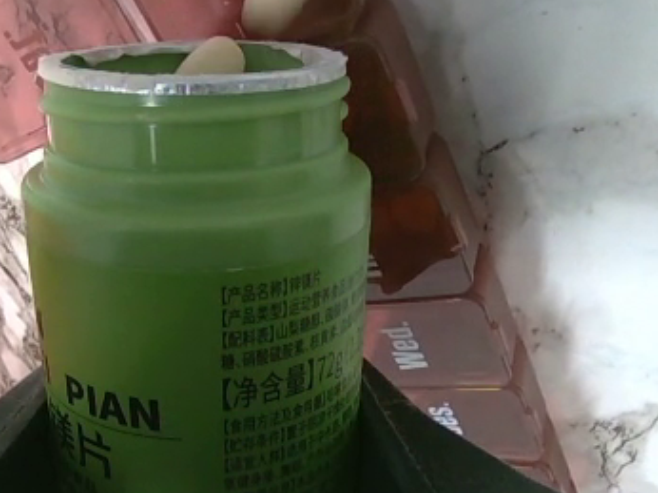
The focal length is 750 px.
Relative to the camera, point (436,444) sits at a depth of 9.5 centimeters.
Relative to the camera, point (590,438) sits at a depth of 20.5 centimeters.
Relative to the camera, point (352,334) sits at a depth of 10.4 centimeters.
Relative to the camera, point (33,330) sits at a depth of 26.0 centimeters.
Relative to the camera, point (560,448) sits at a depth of 20.1 centimeters.
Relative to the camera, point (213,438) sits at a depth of 9.4 centimeters.
